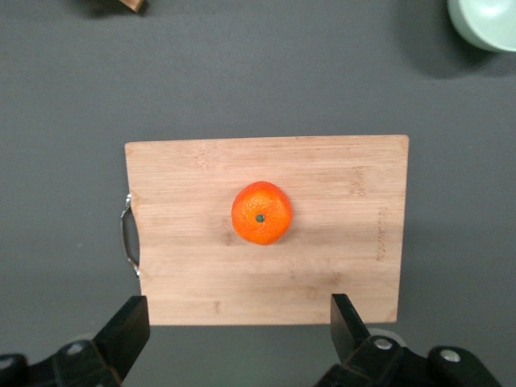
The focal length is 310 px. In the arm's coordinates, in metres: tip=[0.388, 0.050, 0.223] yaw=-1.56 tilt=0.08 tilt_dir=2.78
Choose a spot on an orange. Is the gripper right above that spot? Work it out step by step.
Orange: pixel (261, 213)
Spot straight below the gripper: (255, 230)
Offset right in the image ~ 0.006 m
Offset up in the image ~ 0.018 m
Image right, in the arm's axes = (cos(yaw), sin(yaw)) = (cos(-1.56), sin(-1.56)) = (0.011, -1.000)
Image up, in the arm's axes = (-sin(yaw), cos(yaw)) = (1.000, 0.011)
Move = offset right * image right + offset up * image up = 0.006 * (0.011, -1.000) + 0.018 * (1.000, 0.011) = (0.018, -0.006) m
Goal = tip + move = (0.388, 0.050) + (0.018, -0.006) = (0.406, 0.044) m
Length of the move = sqrt(0.018**2 + (-0.006)**2) = 0.019 m
Lined up (within 0.02 m)? 0.019 < 0.02, so yes
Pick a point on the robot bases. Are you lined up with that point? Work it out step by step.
Robot bases: pixel (119, 342)
Spot straight below the gripper: (255, 230)
Offset right in the image ~ -0.043 m
Offset up in the image ~ 0.013 m (as if seen from straight overhead; perspective puts the point's pixel below the landing spot)
Image right, in the arm's axes = (cos(yaw), sin(yaw)) = (cos(-1.56), sin(-1.56)) = (0.011, -1.000)
Image up, in the arm's axes = (-sin(yaw), cos(yaw)) = (1.000, 0.011)
Move = offset right * image right + offset up * image up = -0.043 * (0.011, -1.000) + 0.013 * (1.000, 0.011) = (0.013, 0.043) m
Goal = tip + move = (0.388, 0.050) + (0.013, 0.043) = (0.401, 0.093) m
Length of the move = sqrt(0.013**2 + 0.043**2) = 0.045 m
Lined up (within 0.02 m)? 0.045 >= 0.02, so no
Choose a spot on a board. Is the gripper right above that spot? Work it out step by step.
Board: pixel (193, 258)
Spot straight below the gripper: (255, 230)
Offset right in the image ~ -0.081 m
Offset up in the image ~ -0.051 m
Image right, in the arm's axes = (cos(yaw), sin(yaw)) = (cos(-1.56), sin(-1.56)) = (0.011, -1.000)
Image up, in the arm's axes = (-sin(yaw), cos(yaw)) = (1.000, 0.011)
Move = offset right * image right + offset up * image up = -0.081 * (0.011, -1.000) + (-0.051) * (1.000, 0.011) = (-0.052, 0.080) m
Goal = tip + move = (0.388, 0.050) + (-0.052, 0.080) = (0.336, 0.130) m
Length of the move = sqrt((-0.052)**2 + 0.080**2) = 0.095 m
Lined up (within 0.02 m)? 0.095 >= 0.02, so no
